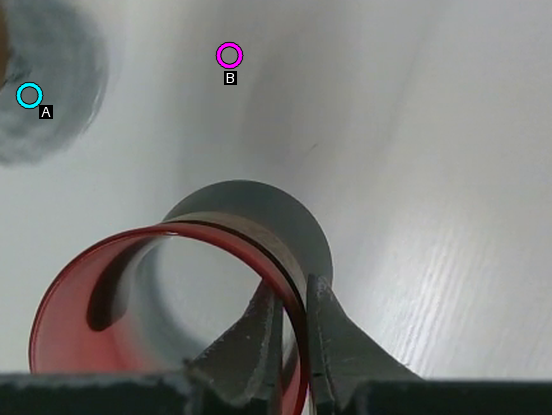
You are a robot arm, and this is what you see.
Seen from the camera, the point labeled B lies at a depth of 12 inches.
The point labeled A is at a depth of 10 inches.
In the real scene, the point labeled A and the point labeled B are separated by 5 inches, point to point.
